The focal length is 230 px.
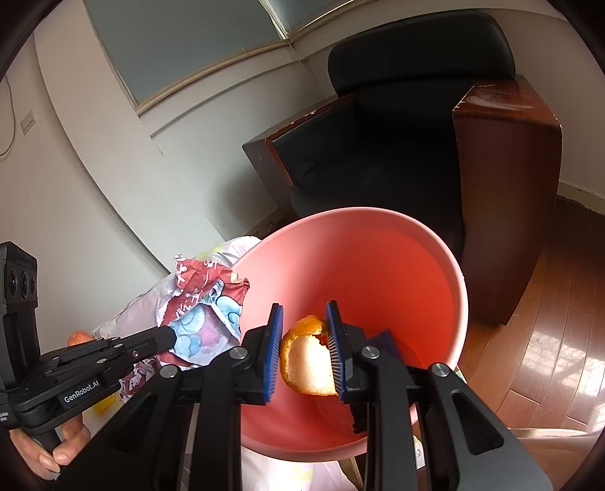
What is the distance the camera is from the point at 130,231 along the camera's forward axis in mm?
806

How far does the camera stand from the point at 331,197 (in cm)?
60.9

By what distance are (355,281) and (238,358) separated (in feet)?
0.726

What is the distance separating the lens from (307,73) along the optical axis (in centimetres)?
115.3

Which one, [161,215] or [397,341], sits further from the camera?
[161,215]

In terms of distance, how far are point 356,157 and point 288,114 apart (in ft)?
2.406

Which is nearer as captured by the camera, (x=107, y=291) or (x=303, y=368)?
(x=303, y=368)

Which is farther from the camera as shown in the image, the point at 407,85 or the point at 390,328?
the point at 407,85

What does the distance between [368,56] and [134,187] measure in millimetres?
1048

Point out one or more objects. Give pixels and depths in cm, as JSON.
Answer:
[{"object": "dark scrap", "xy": [386, 336], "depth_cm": 32.2}, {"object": "round pink bin", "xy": [416, 242], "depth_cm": 17.8}, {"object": "crumpled printed wrapper", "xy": [204, 302], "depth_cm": 16.5}]

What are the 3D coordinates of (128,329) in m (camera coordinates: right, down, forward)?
(-0.336, 0.155, 0.332)

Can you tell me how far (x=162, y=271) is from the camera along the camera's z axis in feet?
3.097

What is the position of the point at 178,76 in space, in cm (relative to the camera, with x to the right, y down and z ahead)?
(-59.9, -82.4, 75.7)

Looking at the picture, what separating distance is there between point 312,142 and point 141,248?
2.773 ft

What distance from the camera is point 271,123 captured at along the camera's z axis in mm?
1162

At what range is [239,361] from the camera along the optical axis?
7.5 centimetres

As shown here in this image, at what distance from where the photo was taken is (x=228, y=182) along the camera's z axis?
3.744 ft

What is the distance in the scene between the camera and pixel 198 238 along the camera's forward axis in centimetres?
90.7
